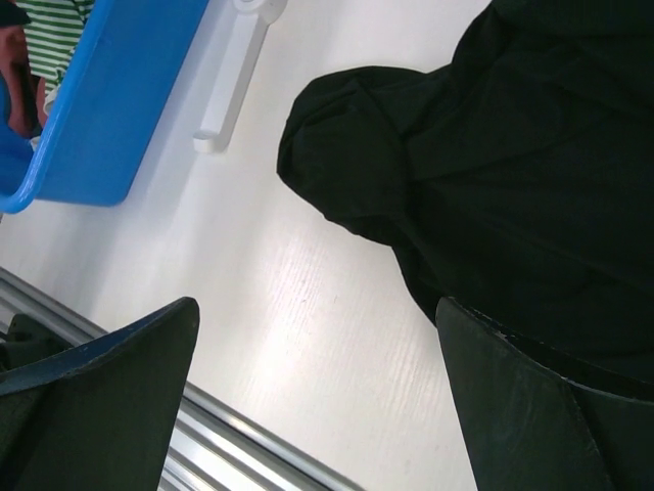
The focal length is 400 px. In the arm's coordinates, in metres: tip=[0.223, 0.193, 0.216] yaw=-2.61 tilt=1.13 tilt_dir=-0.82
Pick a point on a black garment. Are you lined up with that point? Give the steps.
Black garment: at (501, 166)
Where the gripper would land if lowered vertically: (420, 321)
Error right in the image ≈ 0.071 m
Error up in the image ≈ 0.110 m
Image right, in the arm's axes = (cos(yaw), sin(yaw)) = (cos(-2.61), sin(-2.61)) = (-0.862, -0.507)
Image up, in the arm's axes = (-sin(yaw), cos(yaw)) = (0.507, -0.862)
Move = error right * image right + error up * image up = 0.071 * (-0.862, -0.507) + 0.110 * (0.507, -0.862) = (-0.005, -0.131) m
Target = tip + move = (0.223, 0.193) + (-0.005, -0.131) = (0.218, 0.062) m
Distance to move = sqrt((-0.005)^2 + (-0.131)^2) = 0.131 m
Lined up (within 0.02 m)? 0.131 >= 0.02, so no
